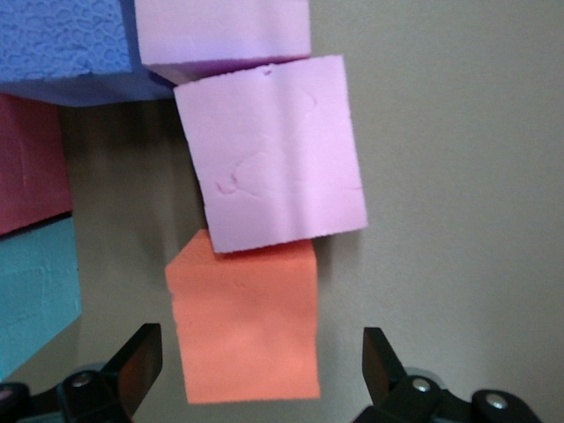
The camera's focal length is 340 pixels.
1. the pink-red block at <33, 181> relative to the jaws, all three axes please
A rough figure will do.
left by 11 cm, up by 8 cm, back by 0 cm
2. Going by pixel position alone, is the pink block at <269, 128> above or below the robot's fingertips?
above
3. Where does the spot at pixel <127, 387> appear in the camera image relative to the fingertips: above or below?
below
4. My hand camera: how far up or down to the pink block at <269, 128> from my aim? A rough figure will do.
up by 10 cm
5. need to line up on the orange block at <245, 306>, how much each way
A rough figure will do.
left by 0 cm, up by 3 cm
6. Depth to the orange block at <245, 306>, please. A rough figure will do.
approximately 13 cm
